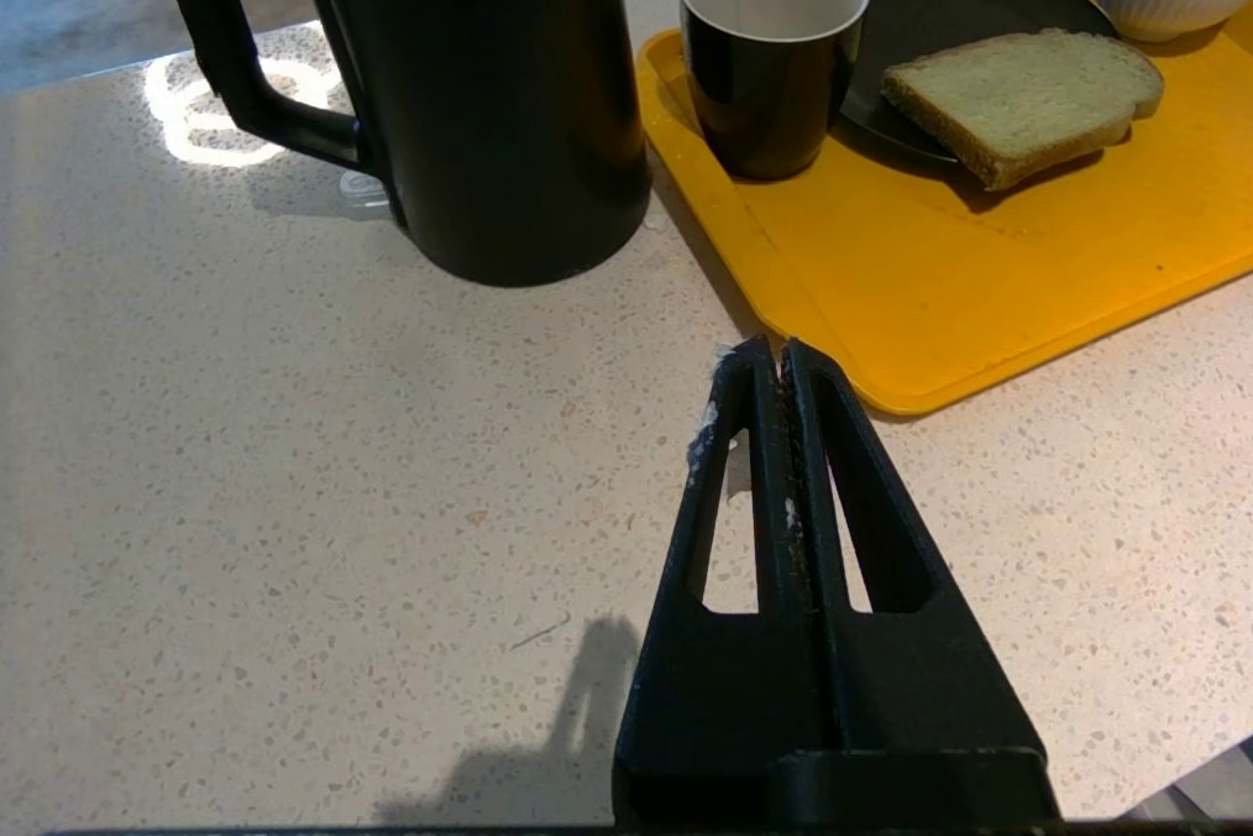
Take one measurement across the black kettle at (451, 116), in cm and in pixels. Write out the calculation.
Real span ≈ 18.8 cm
Edges: (230, 116), (639, 116)
Span in the image = 639 − 230 = 409 px
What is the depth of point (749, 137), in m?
0.42
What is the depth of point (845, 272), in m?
0.42
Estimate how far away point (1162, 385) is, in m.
0.39
